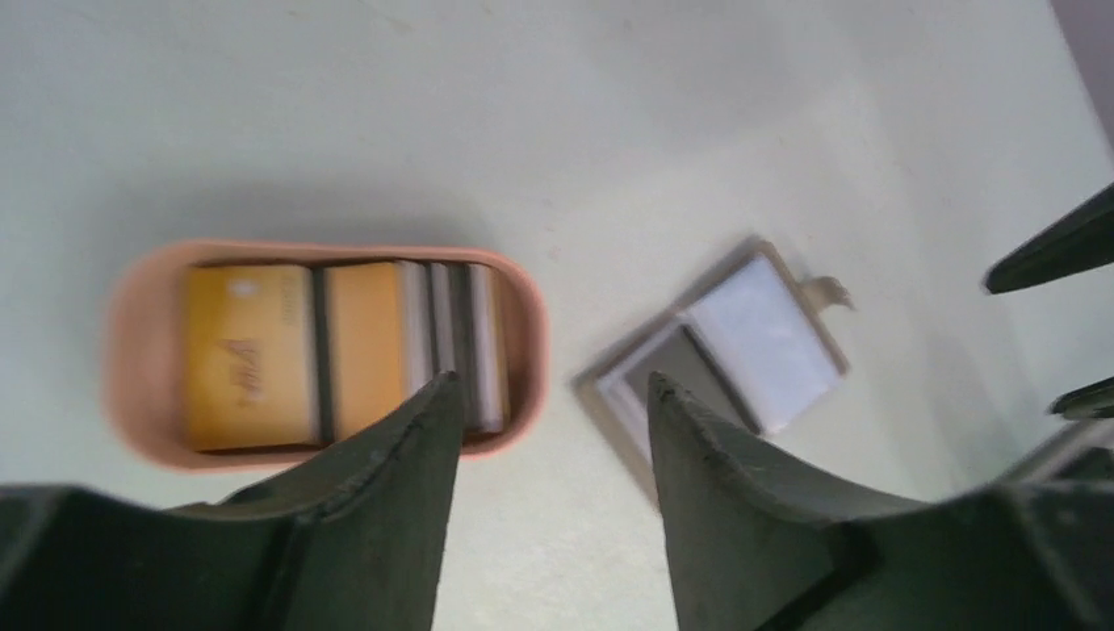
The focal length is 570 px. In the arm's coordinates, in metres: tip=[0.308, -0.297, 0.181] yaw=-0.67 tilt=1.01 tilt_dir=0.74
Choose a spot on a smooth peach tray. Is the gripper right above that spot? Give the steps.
Smooth peach tray: at (145, 362)
Where the gripper would land: (484, 383)
Gap right in the image ~ -0.158 m
Gap up in the image ~ 0.010 m
Image right, in the arm's axes = (cos(yaw), sin(yaw)) = (cos(-0.67), sin(-0.67)) = (0.784, -0.621)
Image up, in the arm's axes = (-sin(yaw), cos(yaw)) = (0.621, 0.784)
Move = gap right * image right + gap up * image up = -0.158 * (0.784, -0.621) + 0.010 * (0.621, 0.784) = (-0.118, 0.106) m
Target = tip + move = (0.308, -0.297) + (-0.118, 0.106) = (0.190, -0.191) m
Distance to move = sqrt((-0.118)**2 + 0.106**2) = 0.159 m
Lined up (within 0.02 m)? 0.159 >= 0.02, so no
